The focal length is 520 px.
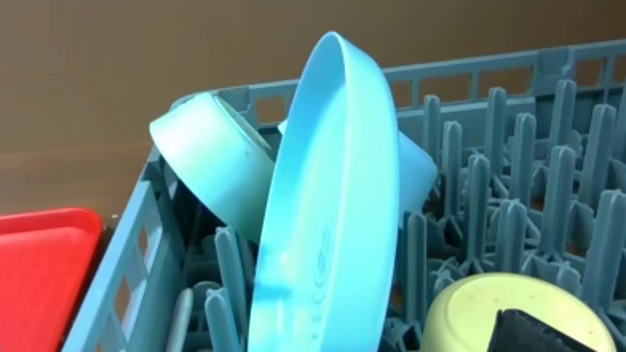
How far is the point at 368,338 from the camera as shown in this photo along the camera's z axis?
14.7 centimetres

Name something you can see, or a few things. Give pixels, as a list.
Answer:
- plate (321,224)

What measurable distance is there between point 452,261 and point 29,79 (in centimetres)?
51.1

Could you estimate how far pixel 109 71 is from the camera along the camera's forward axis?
0.58 m

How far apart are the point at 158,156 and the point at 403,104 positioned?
0.790 feet

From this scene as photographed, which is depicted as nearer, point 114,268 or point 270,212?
point 114,268

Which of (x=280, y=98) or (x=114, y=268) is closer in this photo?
(x=114, y=268)

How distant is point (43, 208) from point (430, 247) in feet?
1.24

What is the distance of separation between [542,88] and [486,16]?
0.12m

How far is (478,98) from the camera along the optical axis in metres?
0.49

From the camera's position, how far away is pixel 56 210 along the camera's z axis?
466 millimetres

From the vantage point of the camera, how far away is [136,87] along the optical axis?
0.59 metres

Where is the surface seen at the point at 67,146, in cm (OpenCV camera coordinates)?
(-31.2, -3.7, 62.5)

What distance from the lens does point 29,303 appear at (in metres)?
0.38

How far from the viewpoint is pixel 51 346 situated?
0.34 m

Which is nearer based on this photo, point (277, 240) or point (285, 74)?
point (277, 240)

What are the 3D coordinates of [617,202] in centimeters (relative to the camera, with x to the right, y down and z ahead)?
(15.7, 1.3, 29.4)

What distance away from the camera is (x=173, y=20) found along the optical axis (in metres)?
0.56
